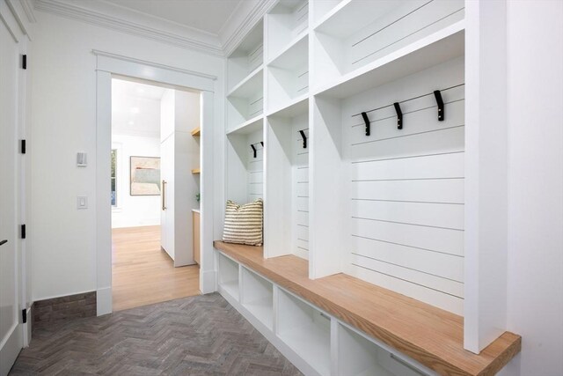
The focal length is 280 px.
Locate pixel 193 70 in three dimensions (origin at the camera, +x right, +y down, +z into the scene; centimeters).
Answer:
(-93, -124, 297)

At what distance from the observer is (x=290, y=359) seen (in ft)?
6.05

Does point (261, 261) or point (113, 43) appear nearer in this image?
point (261, 261)

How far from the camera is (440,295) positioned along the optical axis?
4.42ft

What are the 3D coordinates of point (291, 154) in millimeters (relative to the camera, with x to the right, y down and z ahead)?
(87, -288, 2436)

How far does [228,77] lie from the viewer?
313 cm

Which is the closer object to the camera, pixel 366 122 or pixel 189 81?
pixel 366 122

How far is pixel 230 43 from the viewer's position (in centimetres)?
293

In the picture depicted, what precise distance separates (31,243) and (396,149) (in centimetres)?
276

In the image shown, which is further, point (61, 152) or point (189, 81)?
point (189, 81)

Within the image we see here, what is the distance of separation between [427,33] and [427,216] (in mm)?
908

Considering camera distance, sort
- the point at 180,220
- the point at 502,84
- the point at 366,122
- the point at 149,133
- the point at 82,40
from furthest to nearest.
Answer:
the point at 149,133 > the point at 180,220 > the point at 82,40 > the point at 366,122 > the point at 502,84

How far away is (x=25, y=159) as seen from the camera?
6.83 ft

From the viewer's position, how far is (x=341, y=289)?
1.60 meters

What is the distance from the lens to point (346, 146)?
73.9 inches

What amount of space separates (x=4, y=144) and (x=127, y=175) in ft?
23.3

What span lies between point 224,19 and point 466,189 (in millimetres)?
2672

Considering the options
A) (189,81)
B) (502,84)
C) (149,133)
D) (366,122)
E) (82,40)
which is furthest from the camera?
(149,133)

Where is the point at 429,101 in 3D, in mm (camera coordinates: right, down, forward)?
(738, -429, 1406)

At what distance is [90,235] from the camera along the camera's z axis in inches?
98.0

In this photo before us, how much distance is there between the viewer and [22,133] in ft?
6.58

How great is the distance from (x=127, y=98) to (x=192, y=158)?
2672mm

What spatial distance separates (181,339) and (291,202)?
134 cm
